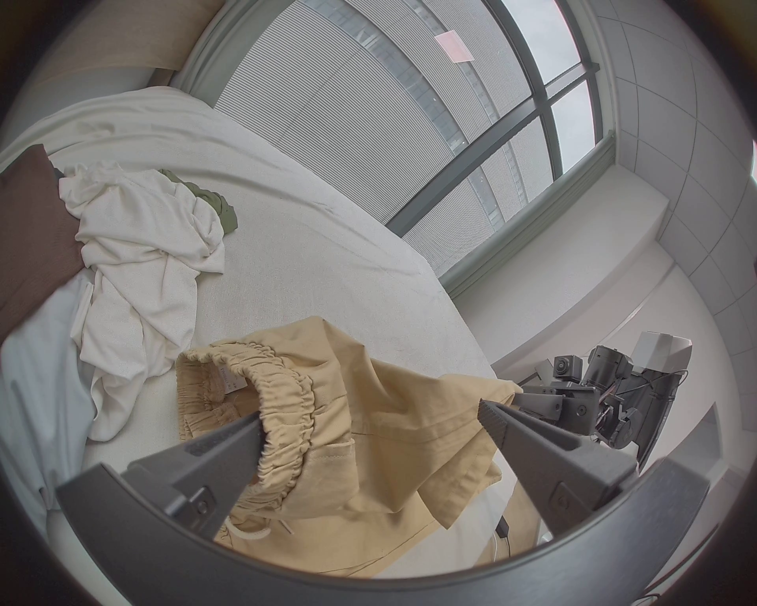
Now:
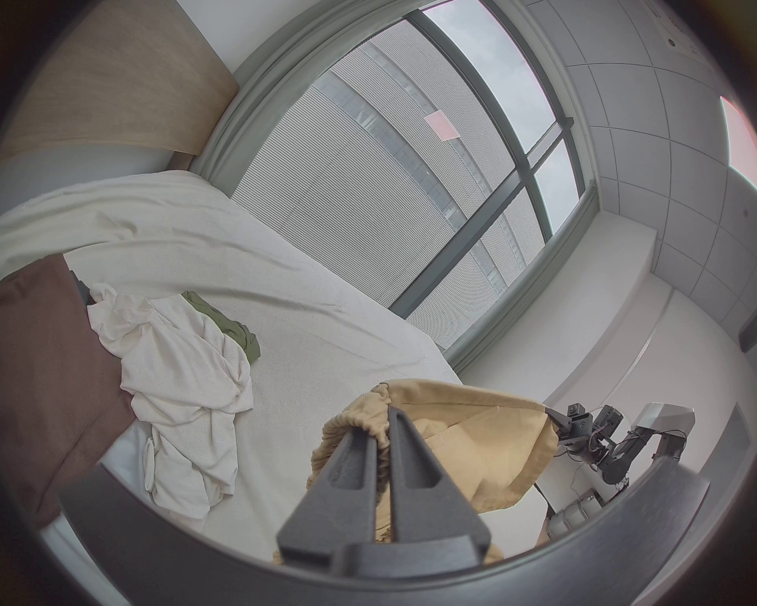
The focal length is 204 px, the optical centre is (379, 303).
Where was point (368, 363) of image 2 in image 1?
[358, 261]
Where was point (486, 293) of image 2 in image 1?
[485, 222]
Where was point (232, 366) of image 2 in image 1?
[201, 223]
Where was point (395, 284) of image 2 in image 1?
[390, 202]
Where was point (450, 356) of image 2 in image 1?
[444, 283]
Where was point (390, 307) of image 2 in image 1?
[385, 224]
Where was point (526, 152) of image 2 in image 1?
[545, 82]
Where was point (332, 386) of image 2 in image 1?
[318, 270]
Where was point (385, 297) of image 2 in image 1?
[379, 214]
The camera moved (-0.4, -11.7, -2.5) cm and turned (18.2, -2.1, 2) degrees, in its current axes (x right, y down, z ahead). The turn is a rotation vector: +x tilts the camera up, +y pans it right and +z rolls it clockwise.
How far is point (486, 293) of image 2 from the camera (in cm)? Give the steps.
Same point in image 1: (485, 222)
Lens distortion: too large to triangulate
Depth by eye ~ 171.7 cm
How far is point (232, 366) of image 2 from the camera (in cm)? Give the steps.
Same point in image 1: (201, 223)
Lens distortion: too large to triangulate
Depth by eye ~ 24.8 cm
